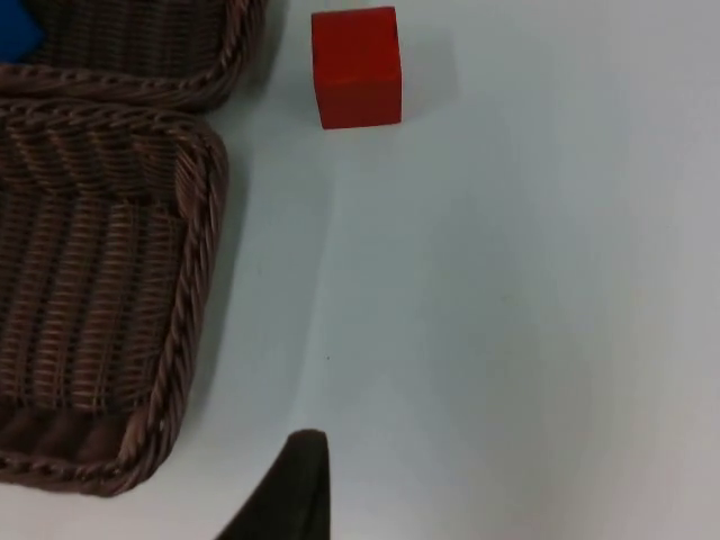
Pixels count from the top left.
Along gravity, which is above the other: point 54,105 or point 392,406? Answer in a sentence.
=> Point 54,105 is higher.
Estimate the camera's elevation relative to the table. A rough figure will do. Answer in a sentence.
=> The camera is at 38 cm.
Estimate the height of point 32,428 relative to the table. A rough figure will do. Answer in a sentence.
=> It's 3 cm up.
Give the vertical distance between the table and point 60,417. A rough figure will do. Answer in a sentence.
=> It's 2 cm up.
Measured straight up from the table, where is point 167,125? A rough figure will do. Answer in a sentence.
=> Its height is 7 cm.
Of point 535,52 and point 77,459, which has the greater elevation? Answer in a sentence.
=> It's point 77,459.
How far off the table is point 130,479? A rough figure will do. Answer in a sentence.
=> It's 6 cm up.
